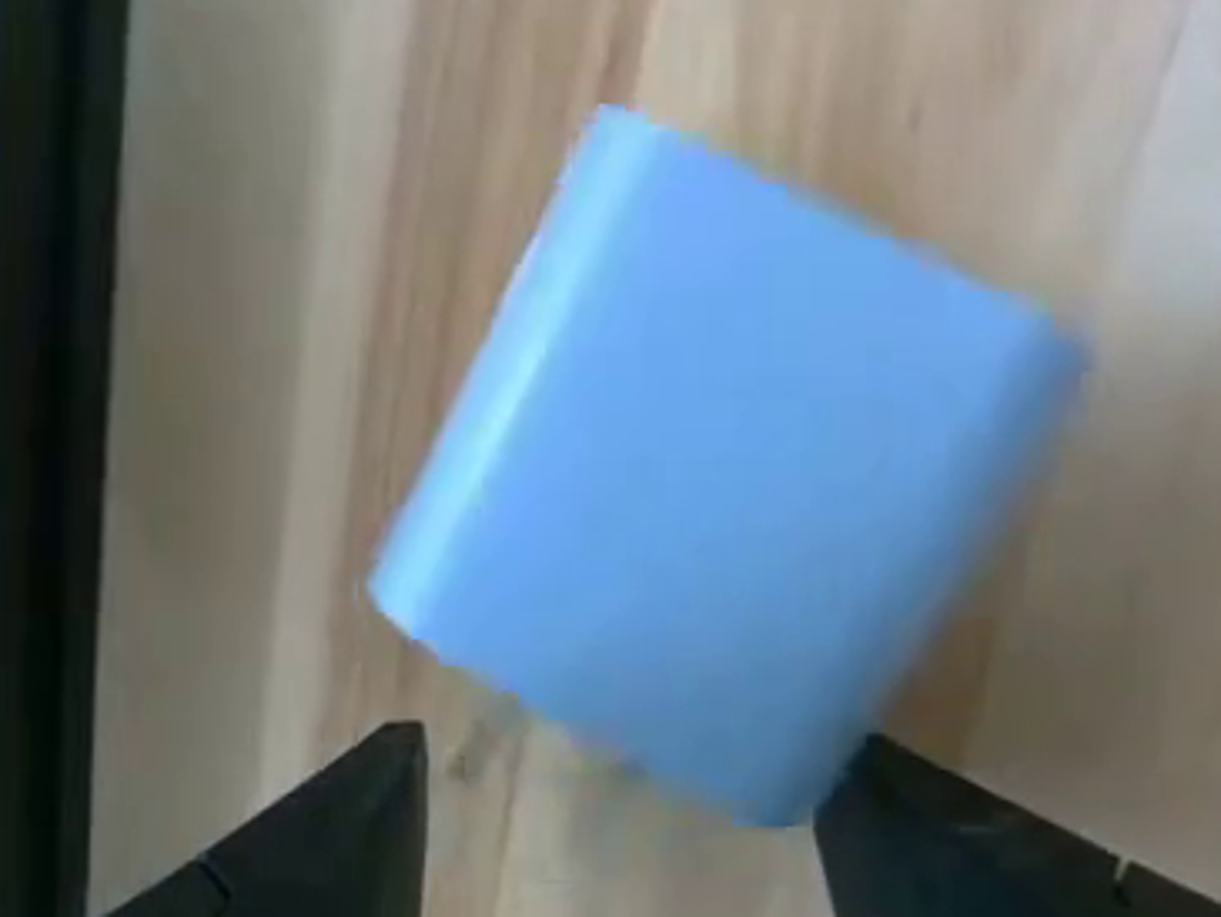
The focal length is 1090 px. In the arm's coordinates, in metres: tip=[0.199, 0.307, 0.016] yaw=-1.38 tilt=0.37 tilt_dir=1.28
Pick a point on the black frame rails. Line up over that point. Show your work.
Black frame rails: at (38, 440)
Spot straight below the gripper: (639, 754)
Offset right in the image ≈ -0.063 m
Offset up in the image ≈ 0.034 m
Image right, in the arm's axes = (cos(yaw), sin(yaw)) = (cos(-1.38), sin(-1.38)) = (0.190, -0.982)
Image up, in the arm's axes = (-sin(yaw), cos(yaw)) = (0.982, 0.190)
Move = offset right × image right + offset up × image up = -0.063 × (0.190, -0.982) + 0.034 × (0.982, 0.190) = (0.021, 0.068) m
Goal = tip + move = (0.199, 0.307) + (0.021, 0.068) = (0.220, 0.375) m
Distance to move = √(0.021² + 0.068²) = 0.071 m
Lined up before the move (within 0.02 m)? 0.071 ≥ 0.02, so no
